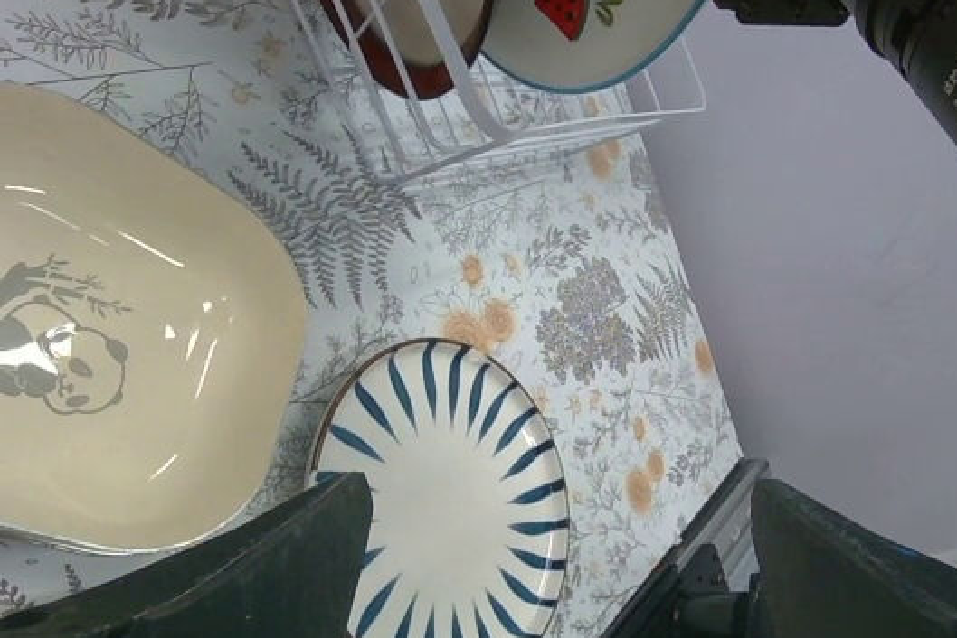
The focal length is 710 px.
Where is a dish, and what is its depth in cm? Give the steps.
Pixel: (154, 300)
Opposite edges: (152, 149), (152, 550)
Size in pixels = 550 - 149 = 401 px
Real size ~ 14.8 cm
Depth = focal length * real size / size in pixels = 710 * 14.8 / 401 = 26.2 cm
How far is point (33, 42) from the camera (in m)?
0.286
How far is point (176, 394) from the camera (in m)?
0.284
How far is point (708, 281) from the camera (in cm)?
79.0
